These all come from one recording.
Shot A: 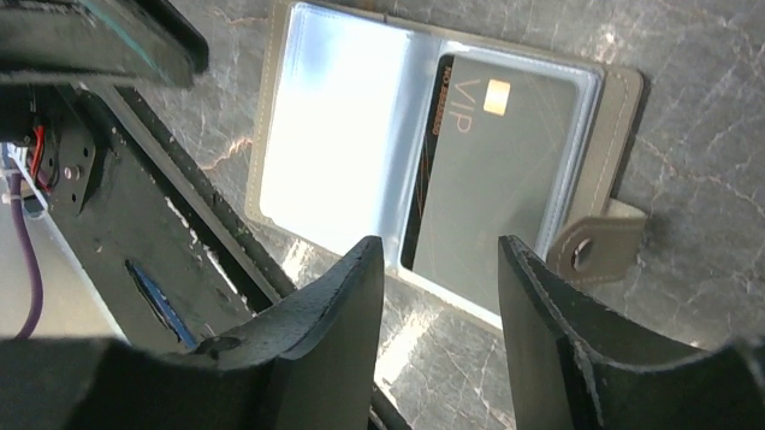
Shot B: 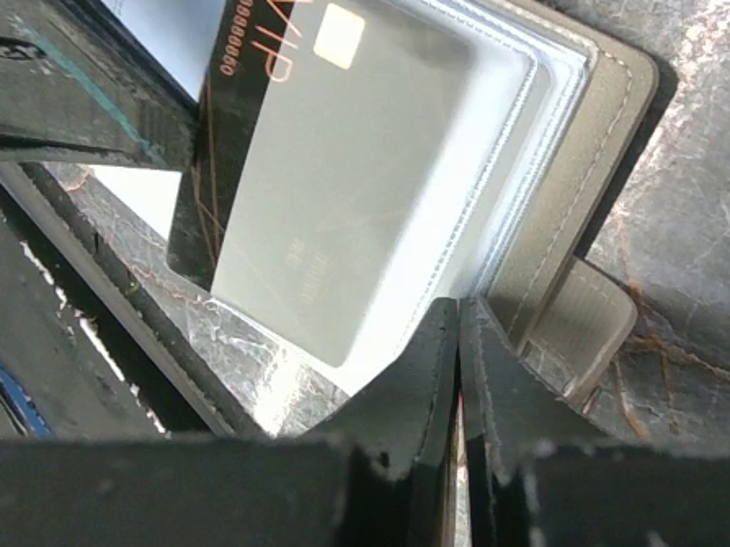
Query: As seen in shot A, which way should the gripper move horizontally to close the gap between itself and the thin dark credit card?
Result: right
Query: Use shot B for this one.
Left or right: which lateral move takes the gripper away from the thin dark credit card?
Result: right
